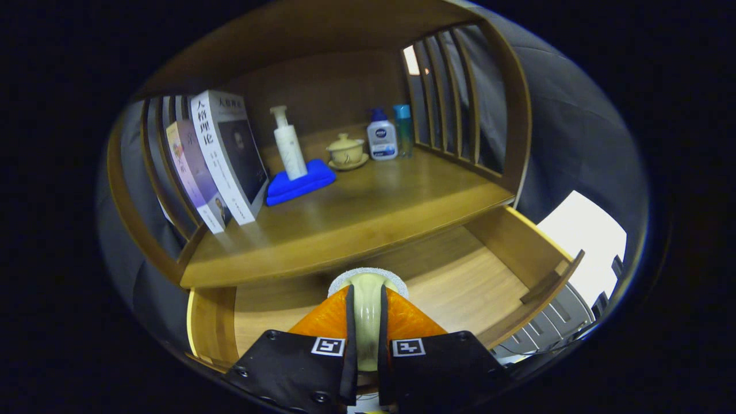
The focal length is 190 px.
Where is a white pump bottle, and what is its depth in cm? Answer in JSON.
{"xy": [287, 144], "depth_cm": 30.7}
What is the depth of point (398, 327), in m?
0.086
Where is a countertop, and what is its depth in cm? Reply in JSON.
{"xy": [356, 215], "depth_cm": 24.1}
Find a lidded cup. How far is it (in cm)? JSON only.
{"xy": [346, 150], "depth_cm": 33.7}
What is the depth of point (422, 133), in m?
0.423
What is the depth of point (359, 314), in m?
0.110
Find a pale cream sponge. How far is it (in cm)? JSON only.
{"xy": [368, 287], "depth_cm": 13.7}
